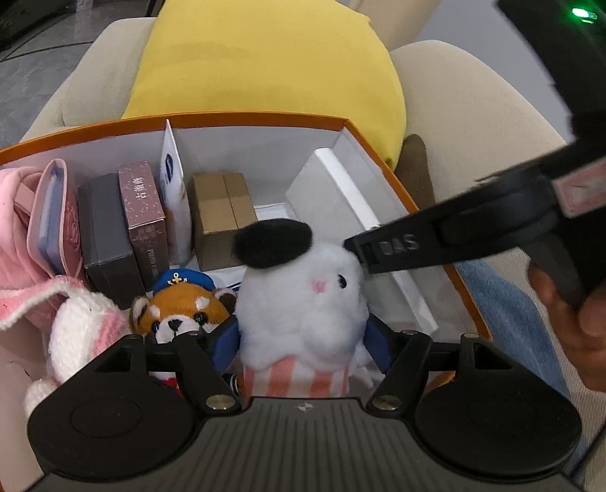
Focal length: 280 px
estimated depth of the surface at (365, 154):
0.224 m.
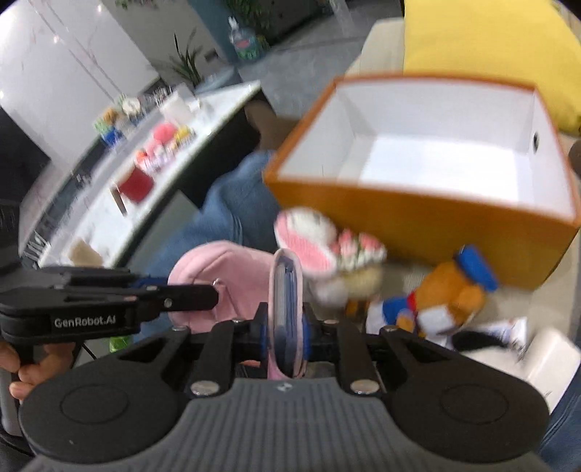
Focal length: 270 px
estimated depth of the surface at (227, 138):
0.793 m.
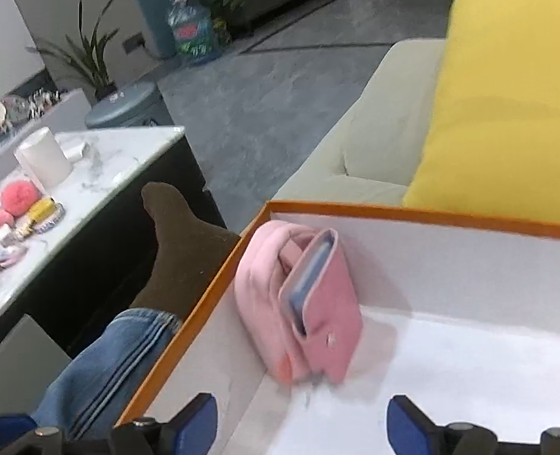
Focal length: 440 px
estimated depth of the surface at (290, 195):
0.627 m.
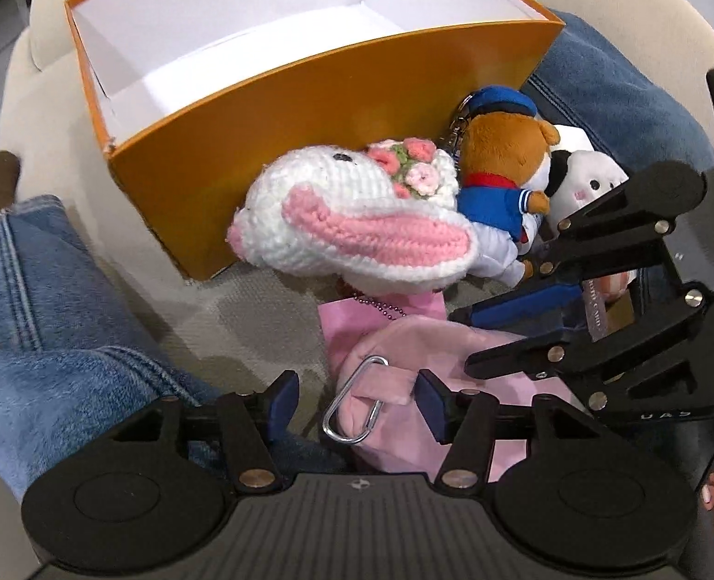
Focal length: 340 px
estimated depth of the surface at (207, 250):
0.153 m.
